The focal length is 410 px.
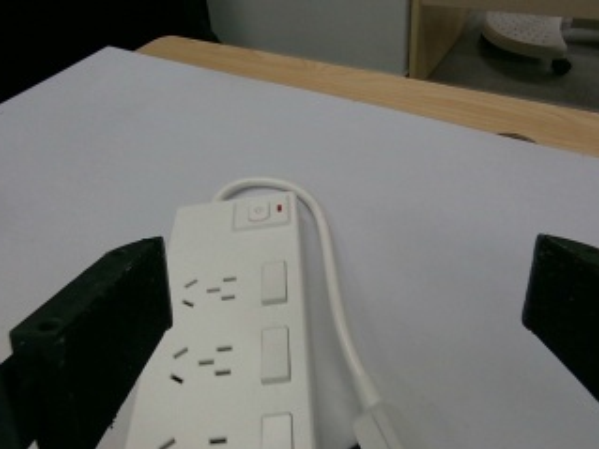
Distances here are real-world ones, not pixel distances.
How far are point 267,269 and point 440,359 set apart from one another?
0.107m

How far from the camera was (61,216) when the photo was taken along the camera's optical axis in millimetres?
340

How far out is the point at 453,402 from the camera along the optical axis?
0.198 metres

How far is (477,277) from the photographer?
246 millimetres

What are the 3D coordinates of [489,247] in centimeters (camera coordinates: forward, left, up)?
(26.0, -12.3, -1.5)

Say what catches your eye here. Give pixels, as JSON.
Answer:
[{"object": "white cord", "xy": [333, 286]}]

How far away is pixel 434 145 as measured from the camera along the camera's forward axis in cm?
34.0

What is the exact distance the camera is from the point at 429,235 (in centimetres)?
27.4

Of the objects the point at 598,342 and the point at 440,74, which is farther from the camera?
the point at 440,74

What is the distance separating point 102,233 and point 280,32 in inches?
59.81

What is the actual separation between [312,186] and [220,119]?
0.489ft

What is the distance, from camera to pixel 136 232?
0.316 metres

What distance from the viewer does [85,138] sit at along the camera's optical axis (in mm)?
424

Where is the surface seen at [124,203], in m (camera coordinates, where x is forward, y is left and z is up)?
(0.340, 0.144, 0.017)

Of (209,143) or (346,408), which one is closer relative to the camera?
(346,408)

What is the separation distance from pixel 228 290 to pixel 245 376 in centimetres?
5.4

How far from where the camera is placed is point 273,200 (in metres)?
0.280

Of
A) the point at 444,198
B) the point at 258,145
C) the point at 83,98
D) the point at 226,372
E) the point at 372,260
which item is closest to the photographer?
the point at 226,372
